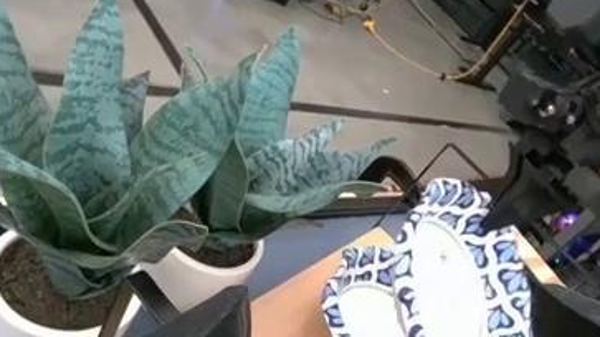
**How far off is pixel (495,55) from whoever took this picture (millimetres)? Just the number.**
5103

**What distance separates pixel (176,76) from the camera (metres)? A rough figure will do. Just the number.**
2.66

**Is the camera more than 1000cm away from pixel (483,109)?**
No.

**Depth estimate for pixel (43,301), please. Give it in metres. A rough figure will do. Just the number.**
0.34

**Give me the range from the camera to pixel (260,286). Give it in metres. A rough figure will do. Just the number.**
0.53

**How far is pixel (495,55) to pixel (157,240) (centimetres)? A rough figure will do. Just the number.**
535

